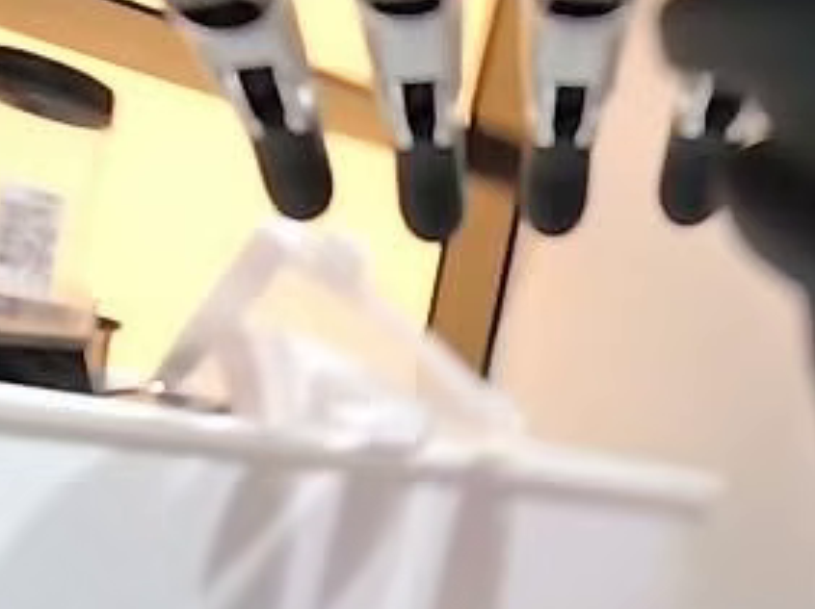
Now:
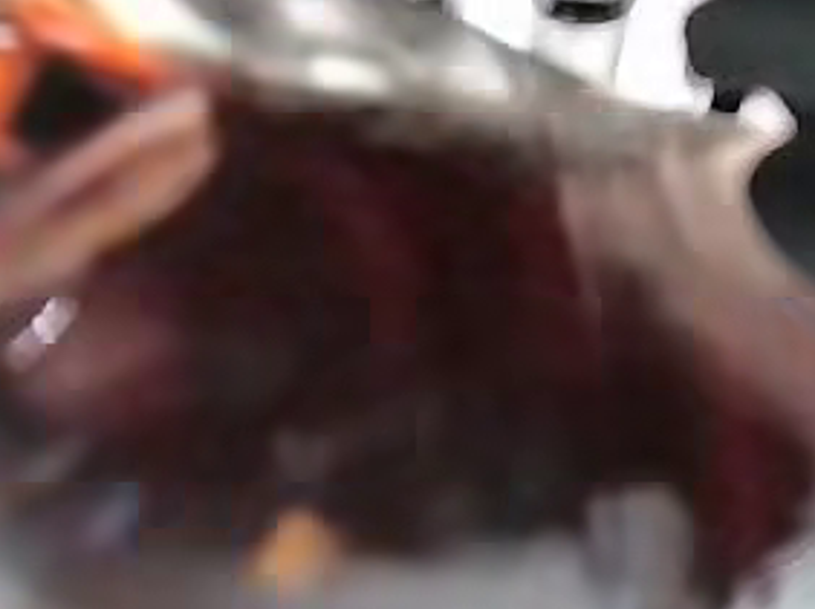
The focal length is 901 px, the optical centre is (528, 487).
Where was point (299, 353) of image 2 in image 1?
moved
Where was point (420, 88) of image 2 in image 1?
moved
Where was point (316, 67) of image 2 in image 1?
moved
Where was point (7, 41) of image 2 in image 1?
moved
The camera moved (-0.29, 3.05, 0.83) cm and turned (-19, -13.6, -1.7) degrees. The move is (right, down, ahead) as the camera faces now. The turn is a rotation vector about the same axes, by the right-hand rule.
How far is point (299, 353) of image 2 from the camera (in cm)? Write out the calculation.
Same point in image 1: it moved, so can't triangulate
Depth: about 6.7 cm
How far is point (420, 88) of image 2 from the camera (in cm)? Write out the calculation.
Same point in image 1: it moved, so can't triangulate
Depth: about 7.7 cm
